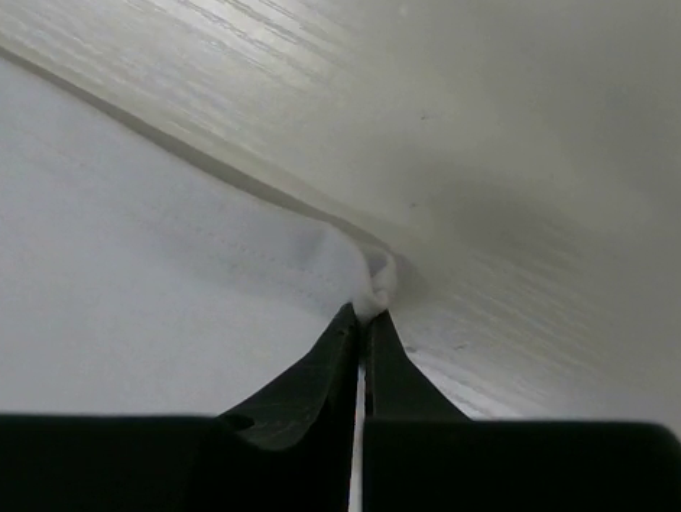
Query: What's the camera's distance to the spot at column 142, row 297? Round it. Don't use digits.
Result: six inches
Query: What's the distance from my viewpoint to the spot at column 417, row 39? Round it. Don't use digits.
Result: five inches
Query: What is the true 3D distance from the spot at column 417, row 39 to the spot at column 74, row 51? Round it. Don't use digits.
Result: three inches
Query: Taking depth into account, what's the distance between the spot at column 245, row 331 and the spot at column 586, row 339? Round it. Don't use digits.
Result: four inches
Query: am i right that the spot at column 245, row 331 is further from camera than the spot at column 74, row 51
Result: yes
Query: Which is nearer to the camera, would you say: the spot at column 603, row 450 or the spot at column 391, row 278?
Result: the spot at column 603, row 450
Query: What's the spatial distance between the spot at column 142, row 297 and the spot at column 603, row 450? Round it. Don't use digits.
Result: six inches
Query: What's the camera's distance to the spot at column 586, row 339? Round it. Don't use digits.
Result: six inches
